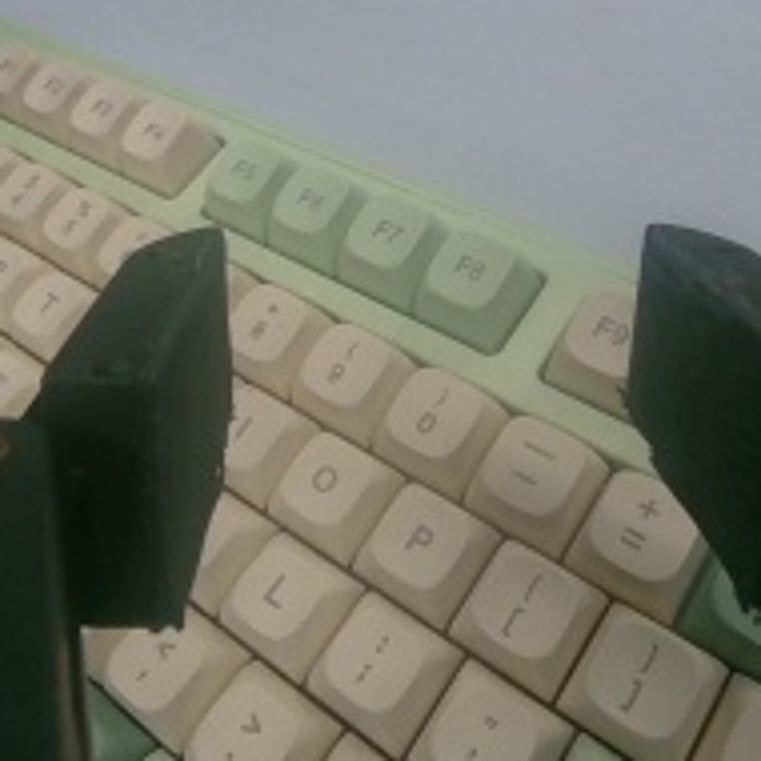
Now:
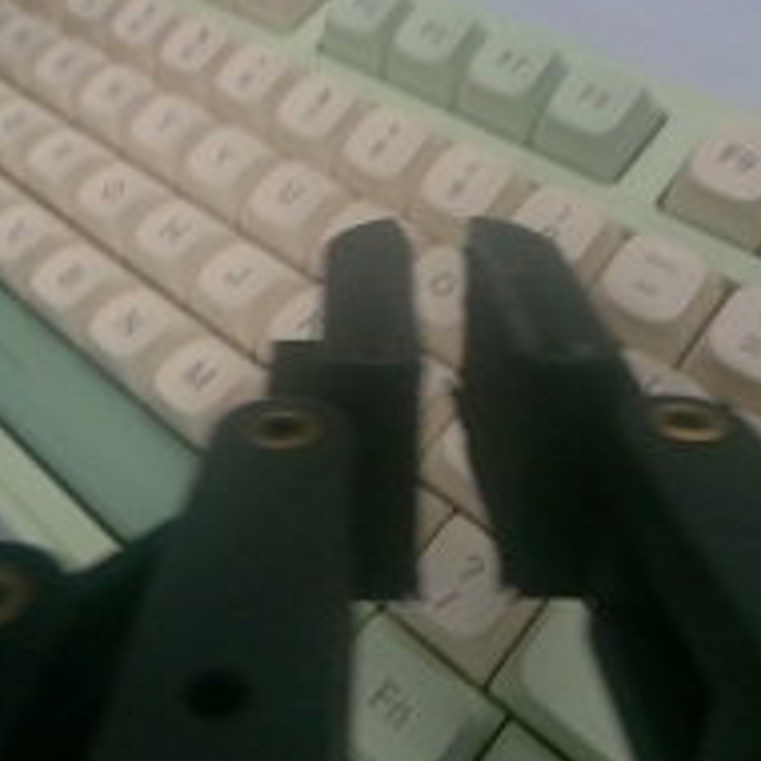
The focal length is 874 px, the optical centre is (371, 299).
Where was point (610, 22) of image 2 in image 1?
[503, 150]
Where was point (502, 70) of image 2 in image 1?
[380, 239]
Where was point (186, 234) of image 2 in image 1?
hidden
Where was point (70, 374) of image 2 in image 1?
out of view
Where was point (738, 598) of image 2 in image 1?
on the gripper
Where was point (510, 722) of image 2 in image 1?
out of view
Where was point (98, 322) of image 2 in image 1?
out of view
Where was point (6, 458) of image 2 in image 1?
out of view
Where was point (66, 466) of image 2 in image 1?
out of view
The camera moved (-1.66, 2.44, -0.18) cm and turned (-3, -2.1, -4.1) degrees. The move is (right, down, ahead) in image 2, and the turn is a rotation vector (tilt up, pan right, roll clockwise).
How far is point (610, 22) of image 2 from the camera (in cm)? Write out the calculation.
Same point in image 1: (503, 150)
Lens distortion: small
Without the rotation = (503, 150) rotated by (3, 2.1, 4.1) degrees = (550, 113)
Shift in y = 113 - 22 = 91 px
Pixels from centre = 113 - 299 = -186 px
Depth = (focal length × move down - pixels from centre × move ahead) / shift = (874 × 2.44 - (-186) × (-0.18)) / 91 = (2132.56 - 33.48) / 91 = 2099.08 / 91 = 23.1 cm
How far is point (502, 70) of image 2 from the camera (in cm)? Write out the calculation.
Same point in image 1: (380, 239)
Lens distortion: small
Without the rotation = (380, 239) rotated by (3, 2.1, 4.1) degrees = (418, 195)
Shift in y = 195 - 70 = 125 px
Pixels from centre = 195 - 299 = -104 px
Depth = (focal length × move down - pixels from centre × move ahead) / shift = (874 × 2.44 - (-104) × (-0.18)) / 125 = (2132.56 - 18.72) / 125 = 2113.84 / 125 = 16.9 cm
